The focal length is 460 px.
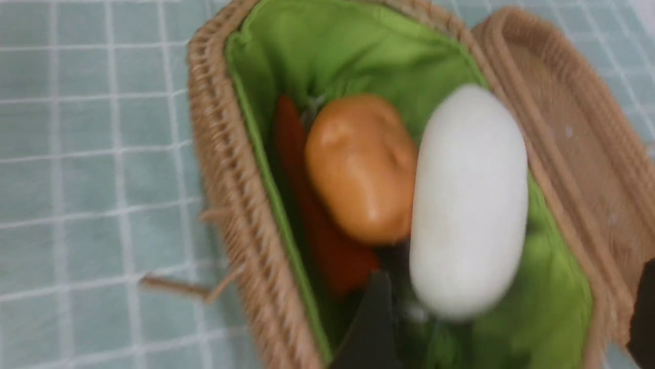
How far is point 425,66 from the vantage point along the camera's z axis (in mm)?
295

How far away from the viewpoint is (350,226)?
260mm

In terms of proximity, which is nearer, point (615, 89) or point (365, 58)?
point (365, 58)

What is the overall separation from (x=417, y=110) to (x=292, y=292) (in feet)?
0.534

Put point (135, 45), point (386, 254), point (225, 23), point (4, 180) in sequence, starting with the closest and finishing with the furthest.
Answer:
point (225, 23), point (386, 254), point (4, 180), point (135, 45)

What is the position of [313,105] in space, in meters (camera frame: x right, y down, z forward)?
(-0.017, -0.063, 0.333)

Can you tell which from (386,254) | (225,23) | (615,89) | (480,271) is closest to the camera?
(480,271)

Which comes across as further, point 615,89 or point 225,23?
point 615,89

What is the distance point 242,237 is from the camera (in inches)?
8.77

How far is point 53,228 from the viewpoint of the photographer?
319 mm

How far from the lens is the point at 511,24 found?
0.419 m

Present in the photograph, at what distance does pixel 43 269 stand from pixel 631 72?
0.598 m

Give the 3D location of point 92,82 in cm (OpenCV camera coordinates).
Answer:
(-19.7, -8.9, 37.5)

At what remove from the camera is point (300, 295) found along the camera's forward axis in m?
0.211

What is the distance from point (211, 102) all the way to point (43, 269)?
170 millimetres

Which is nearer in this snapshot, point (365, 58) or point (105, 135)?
point (365, 58)

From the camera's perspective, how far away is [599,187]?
39.9cm

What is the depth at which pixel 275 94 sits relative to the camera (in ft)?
0.994

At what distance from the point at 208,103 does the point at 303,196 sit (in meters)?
0.077

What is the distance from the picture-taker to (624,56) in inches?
21.14

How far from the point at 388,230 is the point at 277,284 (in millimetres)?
72

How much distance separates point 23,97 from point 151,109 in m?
0.092

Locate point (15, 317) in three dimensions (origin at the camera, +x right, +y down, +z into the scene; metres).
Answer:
(-0.202, 0.078, 0.291)
